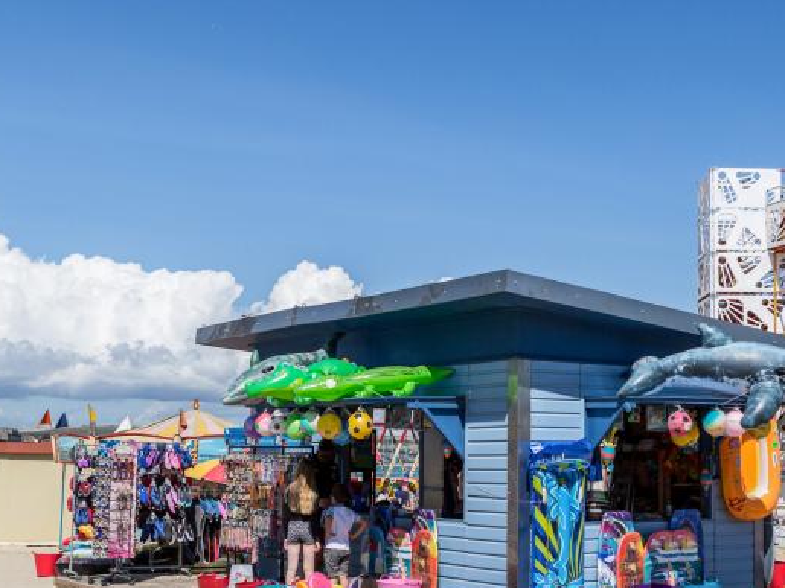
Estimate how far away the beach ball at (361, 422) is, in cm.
1256.2
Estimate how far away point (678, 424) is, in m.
11.977
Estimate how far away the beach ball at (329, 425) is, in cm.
1303.1
